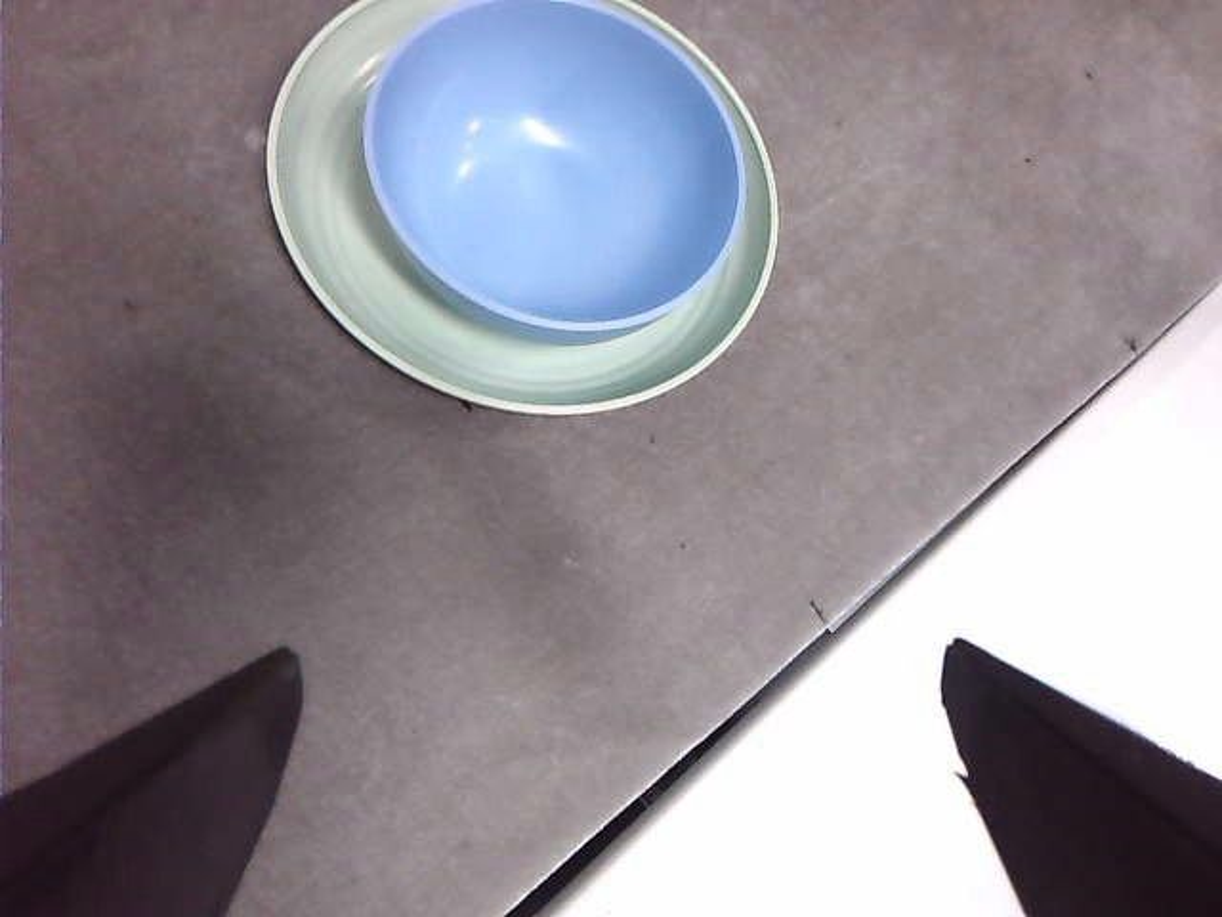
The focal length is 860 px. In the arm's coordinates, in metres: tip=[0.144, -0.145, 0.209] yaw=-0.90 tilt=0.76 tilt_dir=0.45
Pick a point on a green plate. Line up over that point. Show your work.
Green plate: at (354, 266)
Where the gripper would land: (515, 751)
Error right in the picture ~ -0.071 m
Error up in the picture ~ 0.175 m
Picture right, in the arm's axes = (cos(yaw), sin(yaw)) = (cos(-0.90), sin(-0.90)) = (0.622, -0.783)
Picture up, in the arm's axes = (-sin(yaw), cos(yaw)) = (0.783, 0.622)
Move = error right * picture right + error up * picture up = -0.071 * (0.622, -0.783) + 0.175 * (0.783, 0.622) = (0.093, 0.164) m
Goal = tip + move = (0.144, -0.145) + (0.093, 0.164) = (0.237, 0.019) m
Length of the move = sqrt(0.093**2 + 0.164**2) = 0.189 m
Already lined up (within 0.02 m)? 0.189 >= 0.02, so no
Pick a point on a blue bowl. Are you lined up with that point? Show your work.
Blue bowl: at (554, 157)
Where the gripper would land: (515, 751)
Error right in the picture ~ 0.005 m
Error up in the picture ~ 0.239 m
Picture right, in the arm's axes = (cos(yaw), sin(yaw)) = (cos(-0.90), sin(-0.90)) = (0.622, -0.783)
Picture up, in the arm's axes = (-sin(yaw), cos(yaw)) = (0.783, 0.622)
Move = error right * picture right + error up * picture up = 0.005 * (0.622, -0.783) + 0.239 * (0.783, 0.622) = (0.190, 0.145) m
Goal = tip + move = (0.144, -0.145) + (0.190, 0.145) = (0.334, 0.000) m
Length of the move = sqrt(0.190**2 + 0.145**2) = 0.239 m
Lined up (within 0.02 m)? 0.239 >= 0.02, so no
